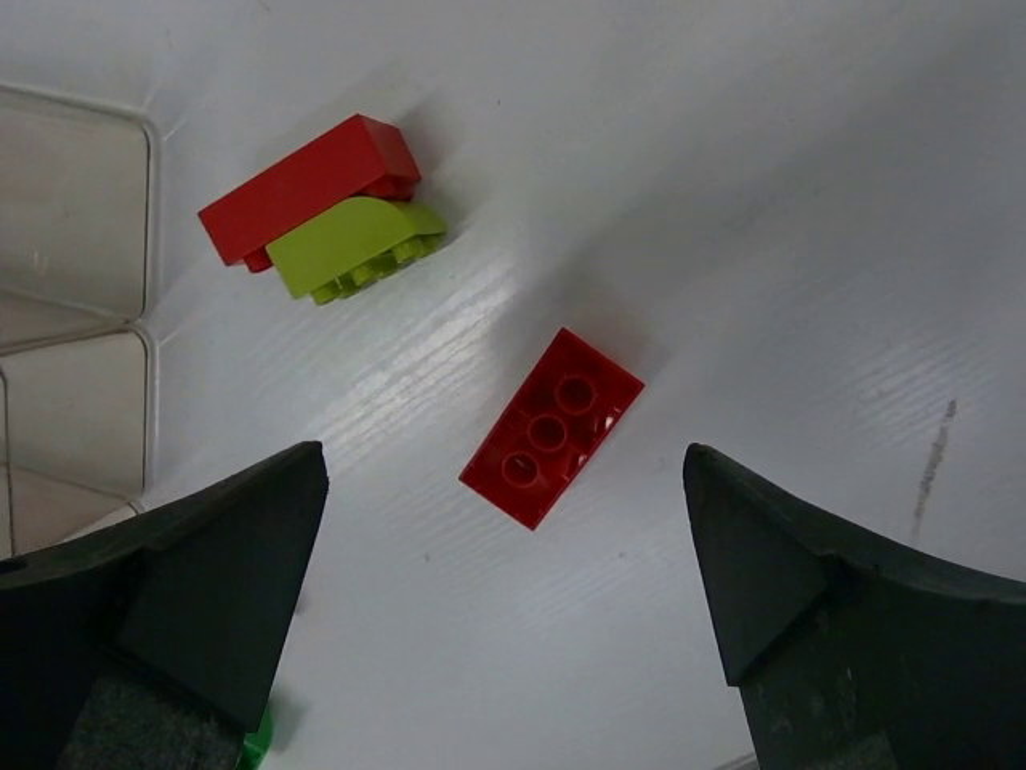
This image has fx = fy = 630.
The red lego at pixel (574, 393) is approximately three centimetres in width.
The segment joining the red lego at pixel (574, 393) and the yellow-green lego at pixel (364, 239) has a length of eight centimetres.
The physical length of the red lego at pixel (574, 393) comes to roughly six centimetres.
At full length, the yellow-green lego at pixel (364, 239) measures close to five centimetres.
